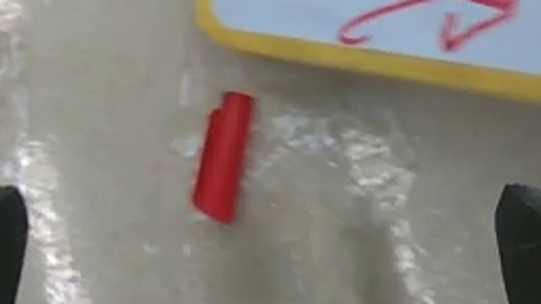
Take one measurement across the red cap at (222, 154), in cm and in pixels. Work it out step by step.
Physical span ≈ 4.1 cm
Opposite edges: (211, 216), (234, 93)
Apparent span = √((234 - 211)² + (216 - 93)²) = 125 px
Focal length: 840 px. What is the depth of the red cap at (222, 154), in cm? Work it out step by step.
Distance = focal length · physical span / apparent span = 840 · 4.1 / 125 = 27.6 cm
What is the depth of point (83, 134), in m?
0.282
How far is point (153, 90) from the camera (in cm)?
28.3
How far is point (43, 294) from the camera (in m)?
0.276
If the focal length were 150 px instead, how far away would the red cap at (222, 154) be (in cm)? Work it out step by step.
Distance = focal length · physical span / apparent span = 150 · 4.1 / 125 = 4.9 cm
